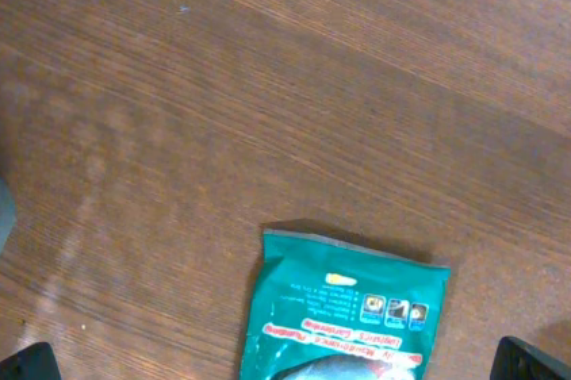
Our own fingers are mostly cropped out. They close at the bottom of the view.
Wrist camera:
Q: Could you work out how far sideways the hand has to go to line up with the green packet @ column 348, row 299?
a. right: 2.0 inches
b. left: 2.0 inches
A: a. right: 2.0 inches
Q: I need the approach-axis distance from the fingertips to the green packet @ column 348, row 299.
a. 7.2 inches
b. 5.1 inches
c. 3.6 inches
d. 10.1 inches
A: a. 7.2 inches
